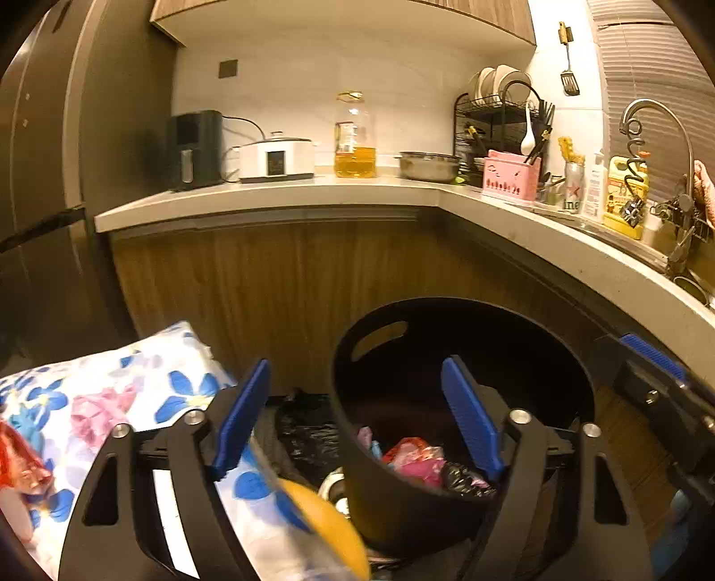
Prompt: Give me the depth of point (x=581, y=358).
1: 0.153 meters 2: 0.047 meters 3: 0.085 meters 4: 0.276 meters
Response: 4

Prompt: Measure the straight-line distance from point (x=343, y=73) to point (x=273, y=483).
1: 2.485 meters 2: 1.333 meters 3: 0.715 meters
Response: 2

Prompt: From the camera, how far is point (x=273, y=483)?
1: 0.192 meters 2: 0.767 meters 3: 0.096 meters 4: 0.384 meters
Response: 1

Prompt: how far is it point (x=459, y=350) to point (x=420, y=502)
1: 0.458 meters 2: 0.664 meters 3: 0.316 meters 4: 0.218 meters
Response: 4

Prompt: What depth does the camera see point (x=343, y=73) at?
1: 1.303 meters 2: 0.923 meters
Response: 2

